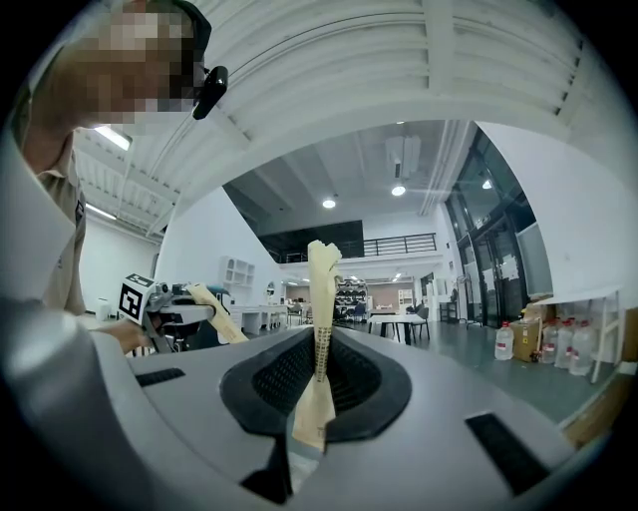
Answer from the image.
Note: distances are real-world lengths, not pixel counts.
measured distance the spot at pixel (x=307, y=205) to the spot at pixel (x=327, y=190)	1.70 metres
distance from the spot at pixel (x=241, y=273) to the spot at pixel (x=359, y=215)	6.01 metres
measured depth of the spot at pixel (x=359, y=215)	7.39 metres
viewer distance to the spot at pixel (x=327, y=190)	7.44 metres
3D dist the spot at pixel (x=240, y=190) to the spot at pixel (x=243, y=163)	7.19 metres
